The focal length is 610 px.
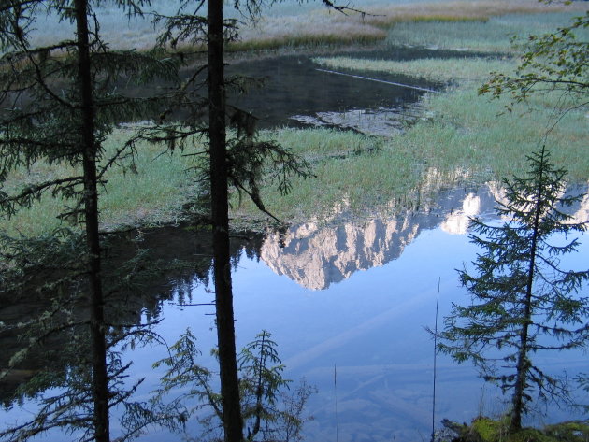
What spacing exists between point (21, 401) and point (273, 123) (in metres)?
19.5

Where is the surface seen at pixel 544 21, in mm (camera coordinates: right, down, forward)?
(21674, -17258, 52562)

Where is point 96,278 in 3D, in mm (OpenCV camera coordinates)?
(-2118, 611, 6496)

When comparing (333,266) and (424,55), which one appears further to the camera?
(424,55)

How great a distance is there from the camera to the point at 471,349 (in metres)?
11.4

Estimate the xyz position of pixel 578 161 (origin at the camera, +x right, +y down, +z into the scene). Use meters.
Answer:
(10.34, -2.18, 22.11)

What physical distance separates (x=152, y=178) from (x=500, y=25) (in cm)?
4433

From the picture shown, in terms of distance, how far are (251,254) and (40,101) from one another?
9286 mm

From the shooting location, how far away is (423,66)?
4153 centimetres

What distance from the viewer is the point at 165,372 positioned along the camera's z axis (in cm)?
1058

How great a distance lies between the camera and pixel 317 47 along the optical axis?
49.3 meters

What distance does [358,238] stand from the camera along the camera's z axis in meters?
16.2

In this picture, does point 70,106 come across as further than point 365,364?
No

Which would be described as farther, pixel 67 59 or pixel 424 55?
pixel 424 55

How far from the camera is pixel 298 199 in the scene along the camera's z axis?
60.4 ft

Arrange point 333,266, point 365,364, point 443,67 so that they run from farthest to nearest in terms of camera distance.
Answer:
point 443,67 > point 333,266 > point 365,364

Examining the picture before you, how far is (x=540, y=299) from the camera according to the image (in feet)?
25.5

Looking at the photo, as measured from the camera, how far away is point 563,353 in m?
11.1

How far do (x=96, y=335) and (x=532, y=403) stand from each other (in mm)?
6881

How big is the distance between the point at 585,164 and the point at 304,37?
32.2 meters

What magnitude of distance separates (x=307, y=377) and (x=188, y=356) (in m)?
2.42

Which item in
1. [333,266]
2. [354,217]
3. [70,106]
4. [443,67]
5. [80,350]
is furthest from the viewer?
[443,67]

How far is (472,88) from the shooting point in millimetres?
34281
